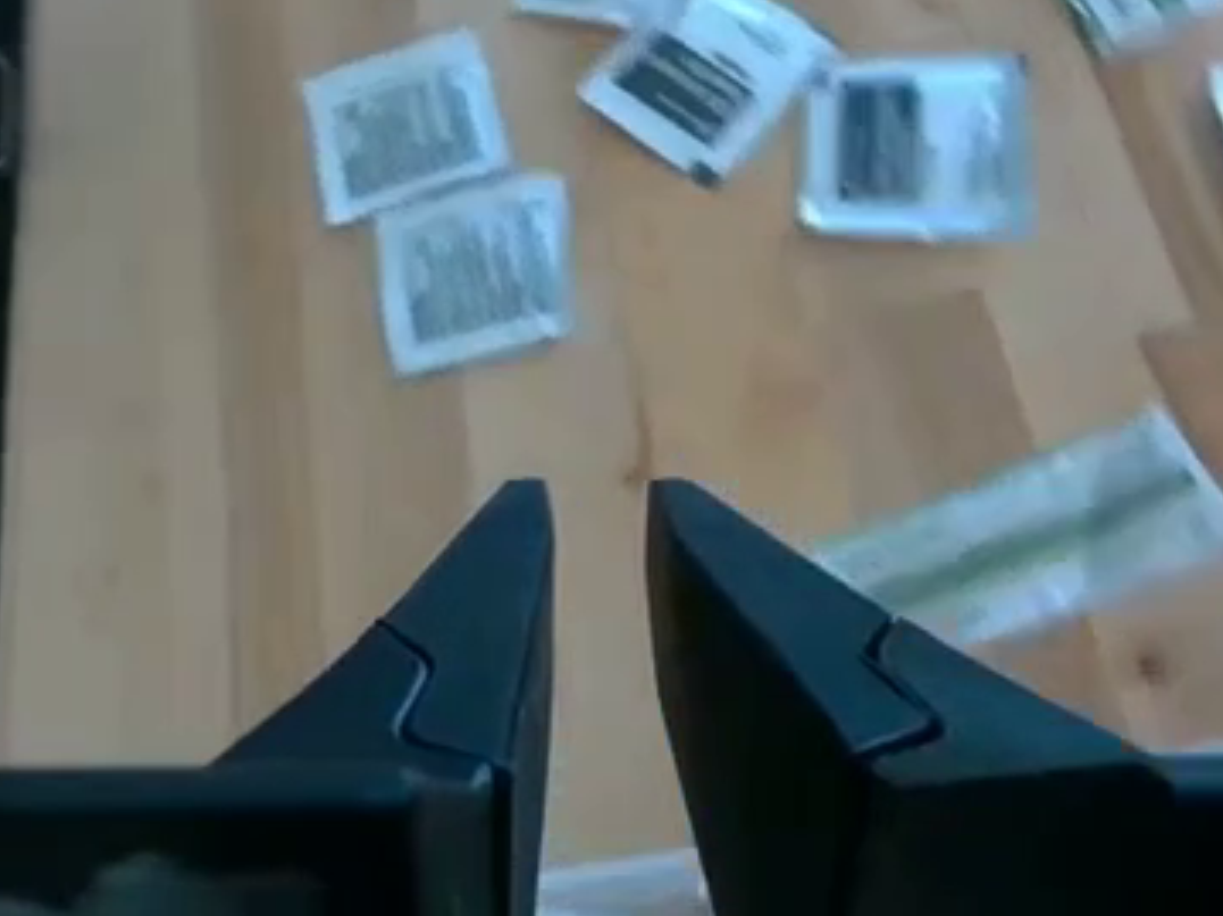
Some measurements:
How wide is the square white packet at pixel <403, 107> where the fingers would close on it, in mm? approximately 56 mm
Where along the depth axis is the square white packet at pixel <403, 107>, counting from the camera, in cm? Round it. approximately 33 cm
